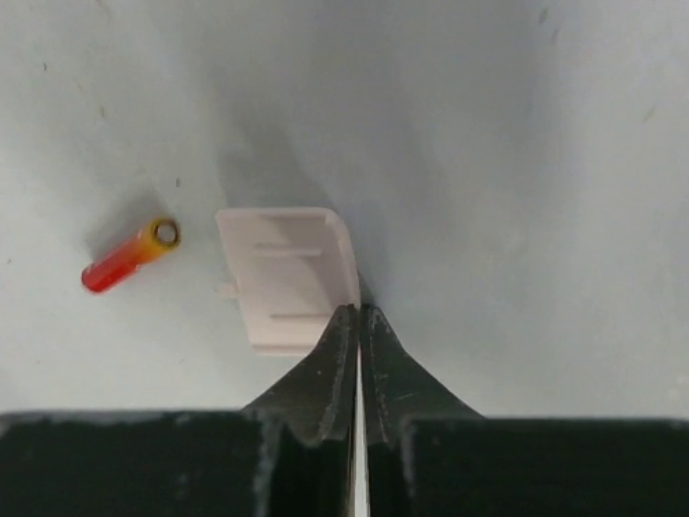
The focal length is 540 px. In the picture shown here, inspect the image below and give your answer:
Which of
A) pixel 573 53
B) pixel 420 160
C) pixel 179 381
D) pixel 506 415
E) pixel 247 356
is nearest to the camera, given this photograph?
pixel 573 53

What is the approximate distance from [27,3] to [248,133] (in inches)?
2.59

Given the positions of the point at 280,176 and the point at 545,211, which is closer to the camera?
the point at 545,211

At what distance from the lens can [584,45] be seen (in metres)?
0.096

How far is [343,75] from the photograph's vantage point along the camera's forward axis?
0.117 metres

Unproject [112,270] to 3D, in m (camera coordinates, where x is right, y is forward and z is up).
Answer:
(-0.072, 0.170, -0.004)

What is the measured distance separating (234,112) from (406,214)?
4.8 centimetres

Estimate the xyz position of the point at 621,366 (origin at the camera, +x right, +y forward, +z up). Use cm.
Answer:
(6.8, 13.0, -2.7)

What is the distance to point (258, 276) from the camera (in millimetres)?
157

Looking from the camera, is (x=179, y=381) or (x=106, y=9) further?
(x=179, y=381)

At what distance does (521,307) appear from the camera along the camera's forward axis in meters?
0.132

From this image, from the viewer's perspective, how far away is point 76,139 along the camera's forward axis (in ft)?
0.516

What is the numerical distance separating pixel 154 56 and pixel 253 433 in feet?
0.402

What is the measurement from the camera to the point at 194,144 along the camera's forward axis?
0.142 metres

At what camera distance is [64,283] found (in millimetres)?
199

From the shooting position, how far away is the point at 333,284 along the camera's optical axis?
0.486ft

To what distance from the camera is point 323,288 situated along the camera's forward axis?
0.493 feet

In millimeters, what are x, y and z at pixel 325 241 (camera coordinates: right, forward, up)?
(-5, 141, 4)

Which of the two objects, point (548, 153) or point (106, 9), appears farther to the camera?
point (106, 9)

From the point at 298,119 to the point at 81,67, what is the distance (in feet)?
0.205

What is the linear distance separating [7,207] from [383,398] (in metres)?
0.162

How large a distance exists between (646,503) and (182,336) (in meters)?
0.176

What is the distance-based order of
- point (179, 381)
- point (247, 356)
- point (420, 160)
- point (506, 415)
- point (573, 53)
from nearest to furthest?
point (573, 53)
point (420, 160)
point (506, 415)
point (247, 356)
point (179, 381)
